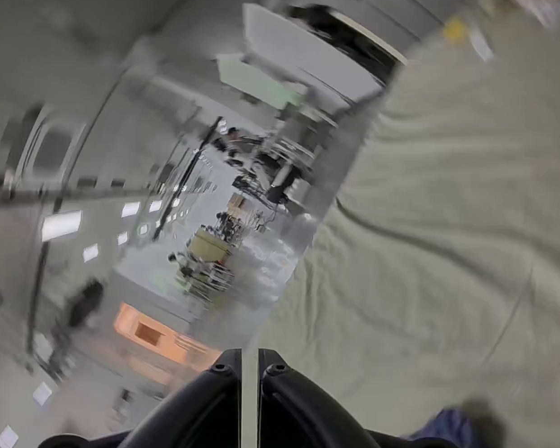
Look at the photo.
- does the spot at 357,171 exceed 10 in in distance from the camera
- Yes.
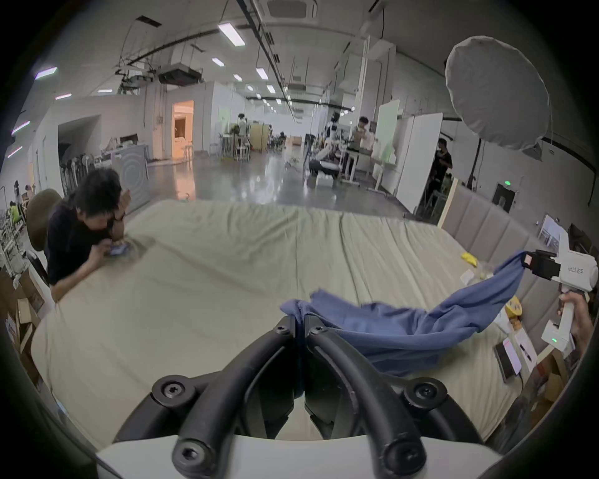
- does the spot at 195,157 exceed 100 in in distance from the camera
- Yes.
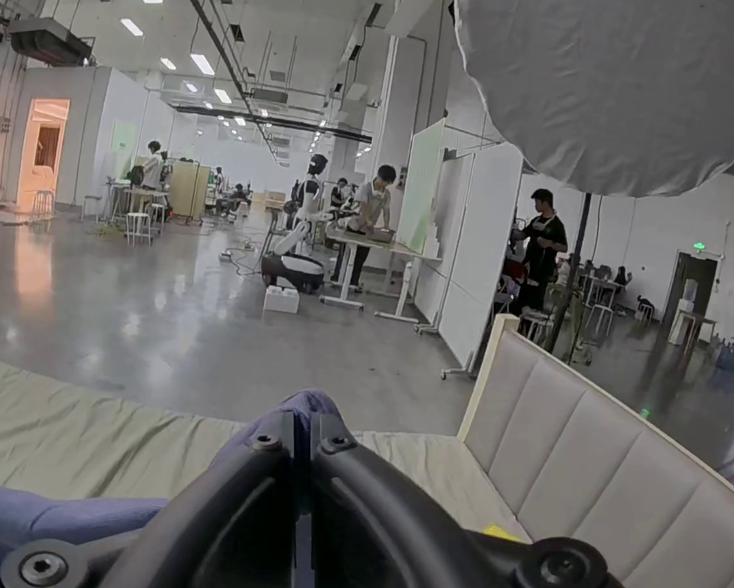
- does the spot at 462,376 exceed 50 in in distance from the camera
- Yes.
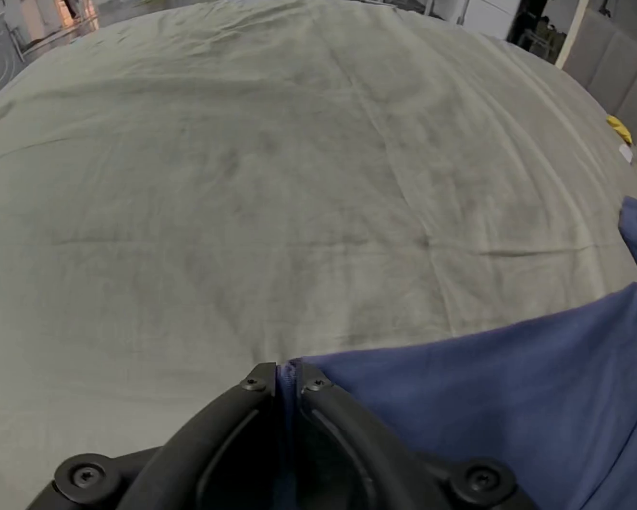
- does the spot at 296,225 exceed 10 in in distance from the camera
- No.
